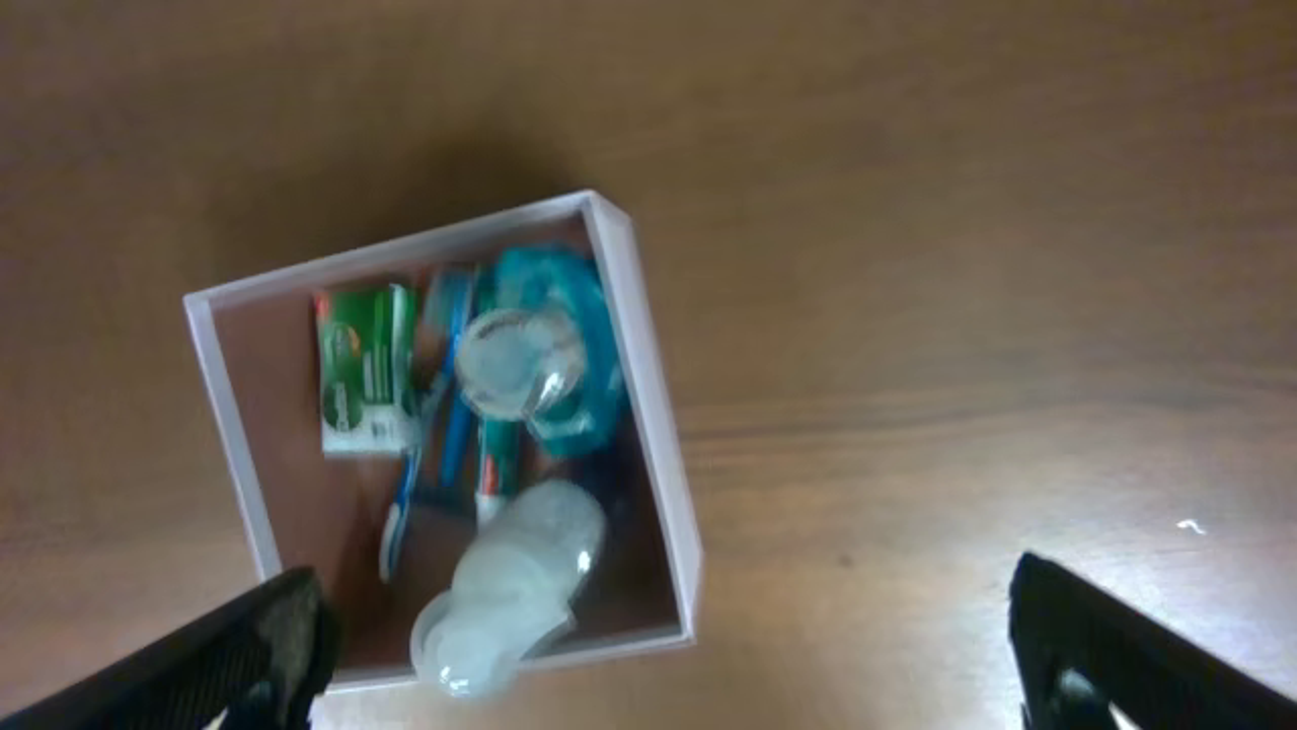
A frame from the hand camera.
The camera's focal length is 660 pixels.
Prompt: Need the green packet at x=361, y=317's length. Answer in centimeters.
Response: 8.5 cm

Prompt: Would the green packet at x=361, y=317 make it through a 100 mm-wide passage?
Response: yes

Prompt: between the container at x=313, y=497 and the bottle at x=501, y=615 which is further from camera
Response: the container

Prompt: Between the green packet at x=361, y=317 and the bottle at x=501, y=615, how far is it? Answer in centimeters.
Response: 17.8 cm

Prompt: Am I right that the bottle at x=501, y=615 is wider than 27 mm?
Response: yes

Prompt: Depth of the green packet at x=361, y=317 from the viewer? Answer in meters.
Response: 0.341 m

